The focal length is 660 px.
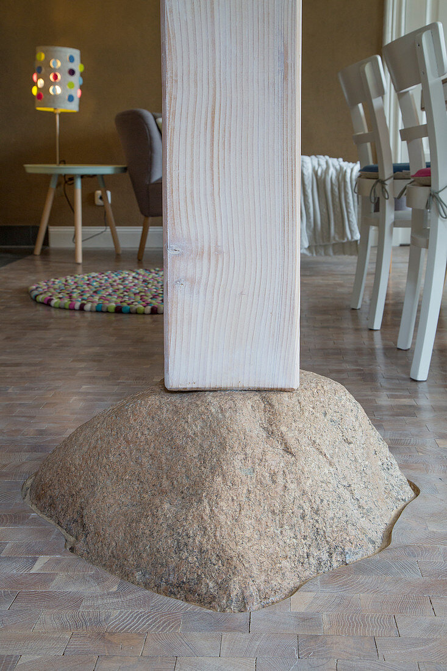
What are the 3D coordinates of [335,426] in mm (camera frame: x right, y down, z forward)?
(183, 148, 1074)

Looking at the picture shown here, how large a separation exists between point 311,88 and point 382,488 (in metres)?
4.53

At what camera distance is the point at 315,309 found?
2803mm

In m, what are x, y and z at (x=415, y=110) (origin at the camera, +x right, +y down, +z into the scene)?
(0.71, -0.84, 2.44)

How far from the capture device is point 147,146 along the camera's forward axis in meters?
4.14

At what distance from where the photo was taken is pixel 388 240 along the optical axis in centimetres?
237

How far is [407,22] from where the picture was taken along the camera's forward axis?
4.92 meters

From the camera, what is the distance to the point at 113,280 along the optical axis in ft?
11.3

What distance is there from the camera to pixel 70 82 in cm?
425

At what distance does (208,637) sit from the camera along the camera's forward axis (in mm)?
796

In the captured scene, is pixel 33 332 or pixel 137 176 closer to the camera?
pixel 33 332

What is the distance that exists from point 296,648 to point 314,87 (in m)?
4.88

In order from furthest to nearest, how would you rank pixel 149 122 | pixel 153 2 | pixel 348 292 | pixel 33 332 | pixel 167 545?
pixel 153 2 > pixel 149 122 > pixel 348 292 > pixel 33 332 > pixel 167 545

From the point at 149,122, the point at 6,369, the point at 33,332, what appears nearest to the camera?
the point at 6,369

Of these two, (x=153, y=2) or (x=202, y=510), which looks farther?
(x=153, y=2)

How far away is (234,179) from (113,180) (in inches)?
175

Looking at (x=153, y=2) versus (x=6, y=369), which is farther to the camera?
(x=153, y=2)

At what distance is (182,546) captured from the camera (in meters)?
0.91

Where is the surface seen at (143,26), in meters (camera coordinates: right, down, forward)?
(-0.61, -2.33, 4.96)

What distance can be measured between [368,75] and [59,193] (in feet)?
11.2

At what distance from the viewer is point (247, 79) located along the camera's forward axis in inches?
37.1

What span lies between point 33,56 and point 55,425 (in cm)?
435

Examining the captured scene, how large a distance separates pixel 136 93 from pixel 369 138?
3.02 m
